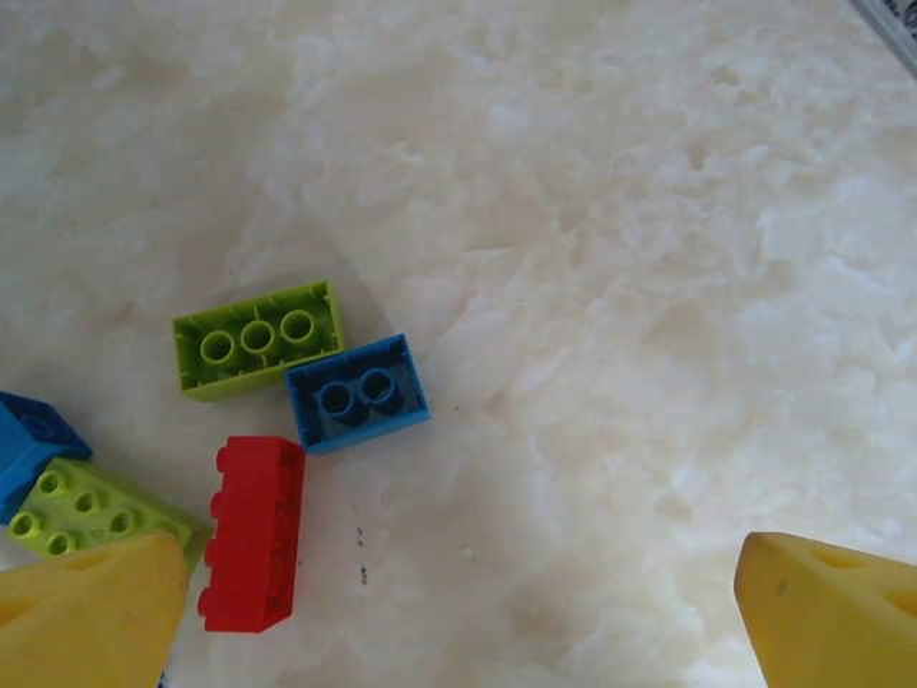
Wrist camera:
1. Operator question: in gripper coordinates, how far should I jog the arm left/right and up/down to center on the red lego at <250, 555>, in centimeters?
Left: 7.0 centimeters, then down: 7.1 centimeters
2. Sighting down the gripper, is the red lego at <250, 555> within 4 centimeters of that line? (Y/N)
N
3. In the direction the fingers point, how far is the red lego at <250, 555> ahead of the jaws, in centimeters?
Approximately 7.0 centimeters
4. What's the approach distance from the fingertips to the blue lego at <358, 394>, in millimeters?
Approximately 121 millimeters
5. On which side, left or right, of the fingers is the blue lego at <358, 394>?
Left
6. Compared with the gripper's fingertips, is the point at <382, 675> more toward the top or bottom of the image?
Bottom
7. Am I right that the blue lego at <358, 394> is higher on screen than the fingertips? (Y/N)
Y
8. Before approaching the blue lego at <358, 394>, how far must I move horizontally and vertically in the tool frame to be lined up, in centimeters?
Left: 3.9 centimeters, then down: 3.8 centimeters
